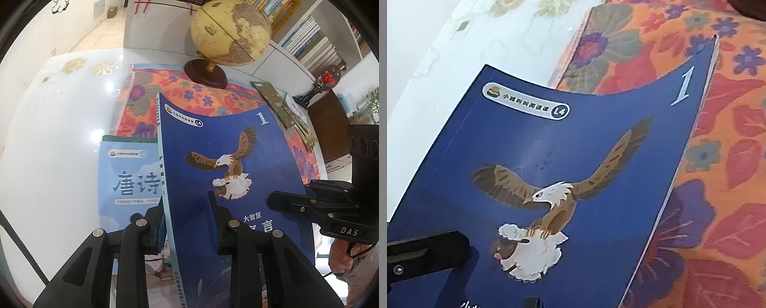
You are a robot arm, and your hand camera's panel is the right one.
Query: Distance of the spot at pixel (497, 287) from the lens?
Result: 15.1 centimeters
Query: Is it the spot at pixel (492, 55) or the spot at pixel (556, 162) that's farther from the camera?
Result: the spot at pixel (492, 55)
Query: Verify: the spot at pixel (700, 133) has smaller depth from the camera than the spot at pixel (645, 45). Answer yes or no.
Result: yes
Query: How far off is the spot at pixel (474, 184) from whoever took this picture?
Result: 18.8 centimeters
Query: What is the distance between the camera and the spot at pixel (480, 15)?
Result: 57.9 centimeters
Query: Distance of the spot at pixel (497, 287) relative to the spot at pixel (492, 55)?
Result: 40.3 centimeters
